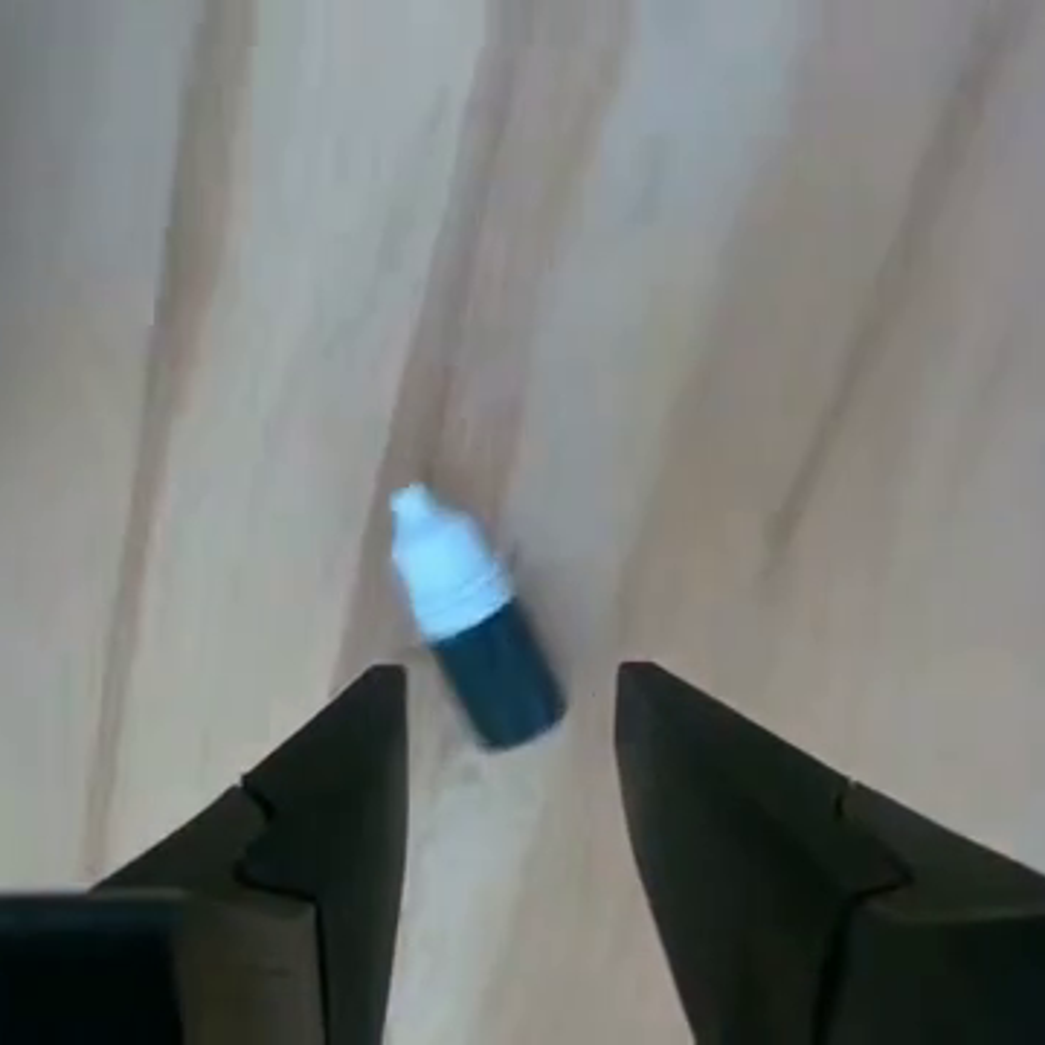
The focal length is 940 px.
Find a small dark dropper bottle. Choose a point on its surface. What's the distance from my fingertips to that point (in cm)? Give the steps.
Where the fingertips would meet: pixel (504, 696), depth ≈ 11.0 cm
Small dark dropper bottle: pixel (457, 590), depth ≈ 16.3 cm
Forward = object depth - fingertip depth = 16.3 - 11.0 = 5.3 cm
Right of the fingertips ≈ -0.3 cm
Down from the fingertips ≈ -0.9 cm
Distance = √(forward² + right² + down²) = √(5.3² + (-0.3)² + (-0.9)²) = 5.4 cm
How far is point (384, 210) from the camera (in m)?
0.163
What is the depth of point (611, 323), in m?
0.162
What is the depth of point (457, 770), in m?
0.195
